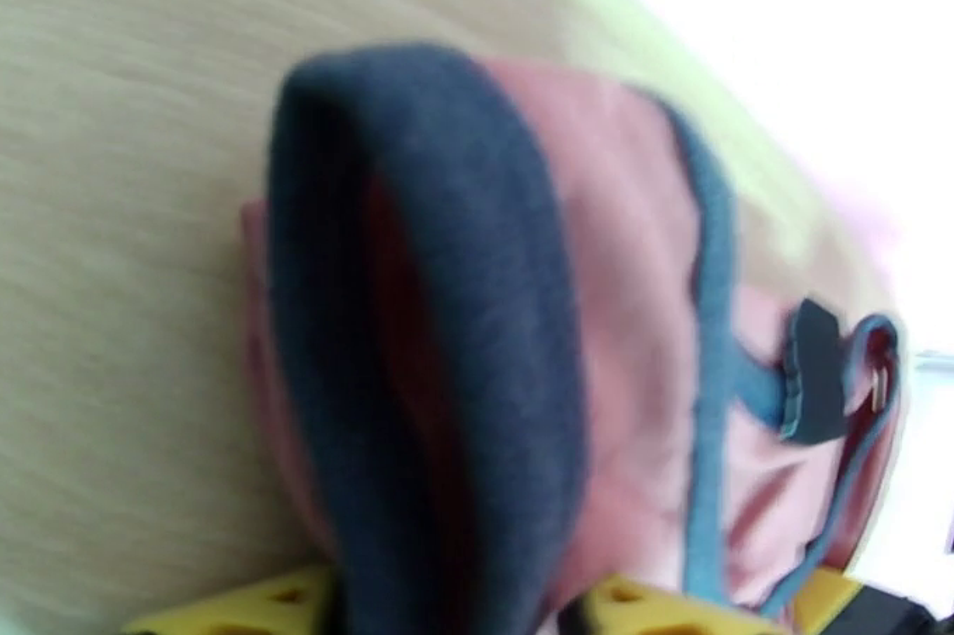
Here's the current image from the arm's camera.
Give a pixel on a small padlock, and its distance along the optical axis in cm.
I can't tell, because I don't see any small padlock.
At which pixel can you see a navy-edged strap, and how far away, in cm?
(442, 325), 5.3 cm
